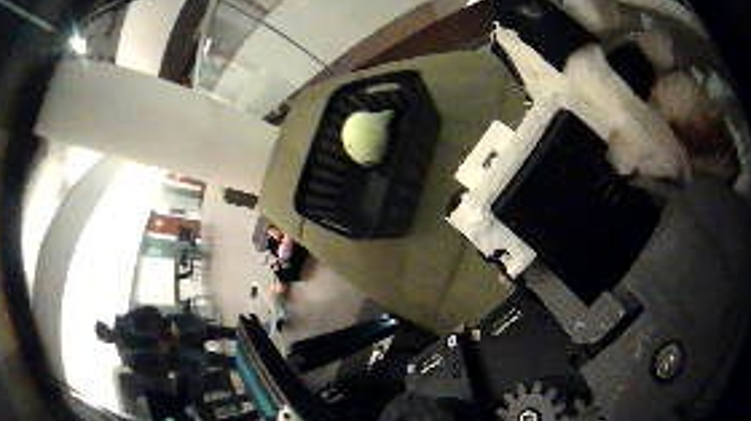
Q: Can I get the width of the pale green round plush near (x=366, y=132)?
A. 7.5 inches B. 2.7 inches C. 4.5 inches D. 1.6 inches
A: C. 4.5 inches
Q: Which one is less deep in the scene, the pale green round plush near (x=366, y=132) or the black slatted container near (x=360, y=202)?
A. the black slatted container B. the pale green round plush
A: B. the pale green round plush
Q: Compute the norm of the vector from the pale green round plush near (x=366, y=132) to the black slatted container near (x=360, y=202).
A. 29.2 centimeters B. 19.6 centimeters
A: B. 19.6 centimeters
